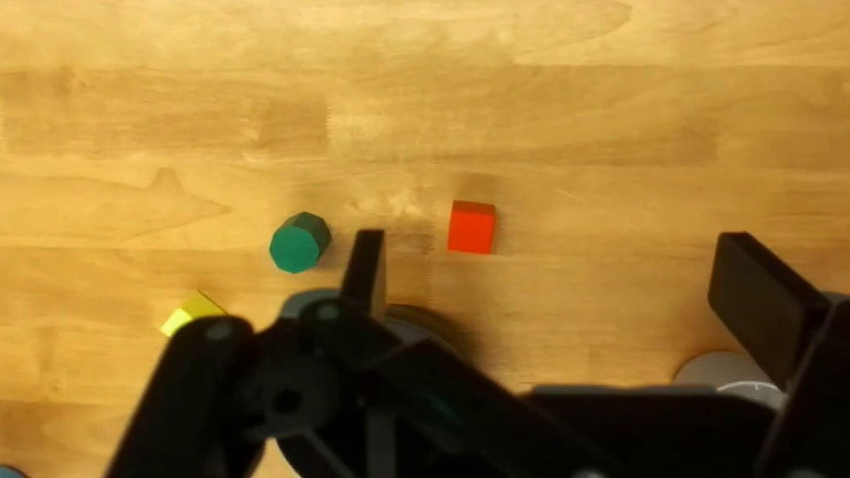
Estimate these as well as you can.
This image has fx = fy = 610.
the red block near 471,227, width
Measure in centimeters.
3.4 centimeters
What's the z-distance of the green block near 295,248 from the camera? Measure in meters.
0.466 meters
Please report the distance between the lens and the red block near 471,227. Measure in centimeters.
45.8 centimeters
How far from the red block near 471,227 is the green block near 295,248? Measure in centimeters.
13.5 centimeters
